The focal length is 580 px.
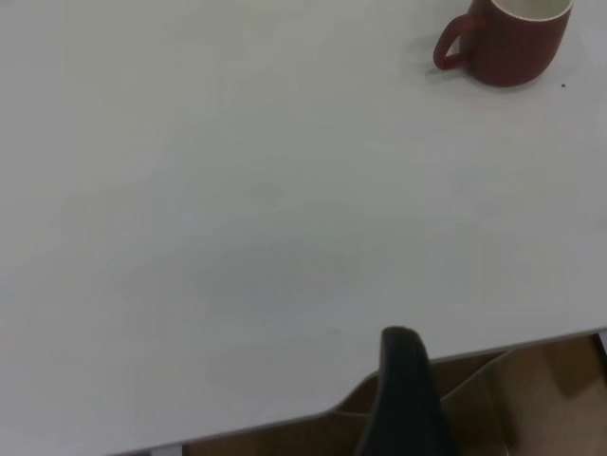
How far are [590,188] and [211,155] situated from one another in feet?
1.151

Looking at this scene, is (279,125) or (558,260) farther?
(279,125)

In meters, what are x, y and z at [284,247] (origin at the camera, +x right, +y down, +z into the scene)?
(-0.023, 0.011, 0.506)

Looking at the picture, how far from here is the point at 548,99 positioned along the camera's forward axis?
579 millimetres

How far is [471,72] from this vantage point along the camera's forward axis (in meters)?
0.588

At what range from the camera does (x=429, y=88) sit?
583mm

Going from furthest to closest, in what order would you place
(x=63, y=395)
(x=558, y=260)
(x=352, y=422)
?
(x=352, y=422), (x=558, y=260), (x=63, y=395)

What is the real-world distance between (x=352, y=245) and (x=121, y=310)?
20.0 centimetres

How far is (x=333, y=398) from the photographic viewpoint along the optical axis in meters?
0.453

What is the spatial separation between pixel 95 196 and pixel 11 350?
5.74 inches

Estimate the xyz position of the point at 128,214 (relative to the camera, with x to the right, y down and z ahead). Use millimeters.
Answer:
(-160, -18, 516)

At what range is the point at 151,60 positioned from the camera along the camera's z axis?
0.590m

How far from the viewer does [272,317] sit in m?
0.479

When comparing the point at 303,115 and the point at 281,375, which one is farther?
the point at 303,115

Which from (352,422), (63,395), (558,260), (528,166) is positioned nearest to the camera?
(63,395)

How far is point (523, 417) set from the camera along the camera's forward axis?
118.7 cm

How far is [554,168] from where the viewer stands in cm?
54.6

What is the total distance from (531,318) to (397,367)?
0.416 meters

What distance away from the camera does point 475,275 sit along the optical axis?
498 millimetres

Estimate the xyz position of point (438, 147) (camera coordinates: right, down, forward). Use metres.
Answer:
(0.122, -0.083, 0.553)

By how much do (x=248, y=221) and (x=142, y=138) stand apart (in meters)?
0.135

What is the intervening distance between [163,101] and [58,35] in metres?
0.141

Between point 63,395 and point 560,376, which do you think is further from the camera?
point 560,376
